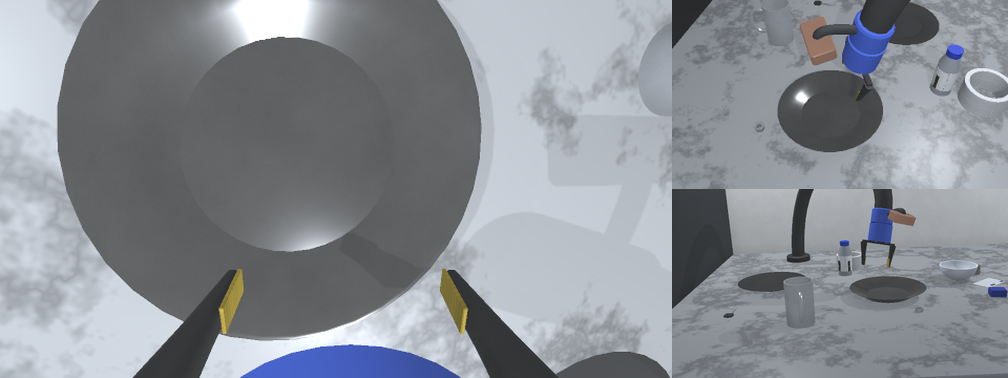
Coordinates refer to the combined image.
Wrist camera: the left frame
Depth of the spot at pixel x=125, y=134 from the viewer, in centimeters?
Close to 16 cm.
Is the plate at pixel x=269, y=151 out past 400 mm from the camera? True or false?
false
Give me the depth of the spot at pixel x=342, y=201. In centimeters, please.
Somewhere near 20 cm.
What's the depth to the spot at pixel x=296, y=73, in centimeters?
Estimated at 18 cm.
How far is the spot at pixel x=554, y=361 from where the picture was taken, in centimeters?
It's 28 cm away.
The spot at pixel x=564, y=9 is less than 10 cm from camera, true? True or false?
false
